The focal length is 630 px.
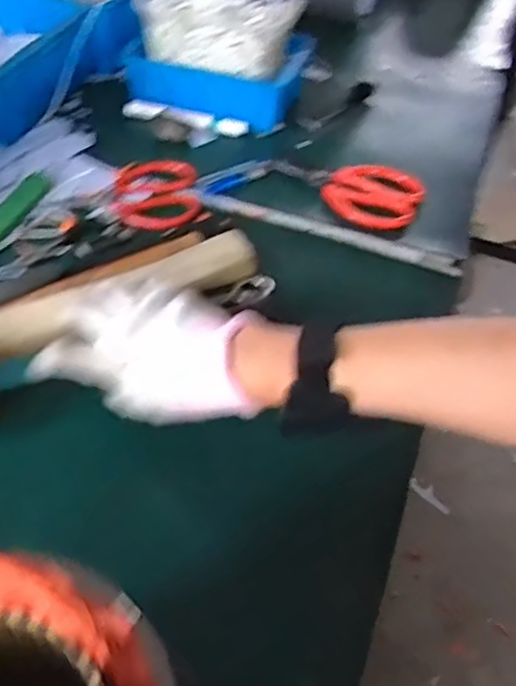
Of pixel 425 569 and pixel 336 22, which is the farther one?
pixel 425 569

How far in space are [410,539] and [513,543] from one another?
19.6 centimetres

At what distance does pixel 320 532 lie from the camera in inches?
17.79

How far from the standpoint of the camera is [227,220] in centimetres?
62.3

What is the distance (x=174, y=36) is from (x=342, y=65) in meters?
0.319

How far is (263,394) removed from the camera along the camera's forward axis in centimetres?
35.4

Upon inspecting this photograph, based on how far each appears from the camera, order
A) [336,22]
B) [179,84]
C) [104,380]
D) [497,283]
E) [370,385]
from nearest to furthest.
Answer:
1. [370,385]
2. [104,380]
3. [179,84]
4. [336,22]
5. [497,283]

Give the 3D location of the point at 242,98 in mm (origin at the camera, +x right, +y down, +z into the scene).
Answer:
(-18, -279, 726)

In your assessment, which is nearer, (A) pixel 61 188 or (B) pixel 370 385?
(B) pixel 370 385

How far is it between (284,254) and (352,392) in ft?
0.918

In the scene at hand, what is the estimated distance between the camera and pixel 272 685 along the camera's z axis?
0.429m

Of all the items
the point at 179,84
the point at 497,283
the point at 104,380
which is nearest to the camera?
the point at 104,380

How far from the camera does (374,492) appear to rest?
45.0cm

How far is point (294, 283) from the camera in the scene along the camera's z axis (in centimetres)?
57.4

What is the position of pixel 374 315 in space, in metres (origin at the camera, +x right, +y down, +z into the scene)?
(0.105, -0.025, 0.570)

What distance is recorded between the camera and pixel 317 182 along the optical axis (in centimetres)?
68.0

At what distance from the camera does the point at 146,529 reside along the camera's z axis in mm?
459

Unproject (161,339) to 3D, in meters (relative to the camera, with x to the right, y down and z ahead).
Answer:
(-0.063, -0.002, 0.409)

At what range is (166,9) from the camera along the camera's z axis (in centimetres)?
70.7

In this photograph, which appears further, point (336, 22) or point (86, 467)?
point (336, 22)

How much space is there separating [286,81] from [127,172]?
22.5 cm

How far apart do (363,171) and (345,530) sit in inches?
15.80

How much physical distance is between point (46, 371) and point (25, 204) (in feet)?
0.918
